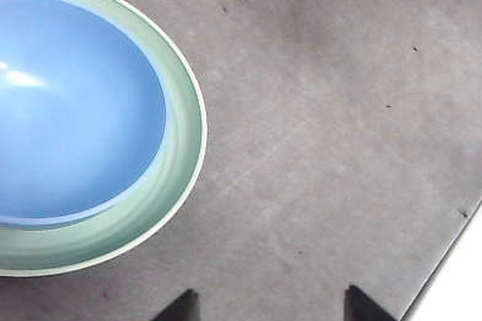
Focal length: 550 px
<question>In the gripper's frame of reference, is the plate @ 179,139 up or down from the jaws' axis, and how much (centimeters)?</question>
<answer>The up/down move of the end effector in its own frame that lines it up with the plate @ 179,139 is 3.1 centimeters down.</answer>
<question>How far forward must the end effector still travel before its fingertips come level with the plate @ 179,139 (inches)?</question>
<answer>Roughly 8.8 inches ahead of the tips.</answer>
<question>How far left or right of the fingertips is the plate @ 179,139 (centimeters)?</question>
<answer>For the plate @ 179,139: 5.9 centimeters to the left.</answer>
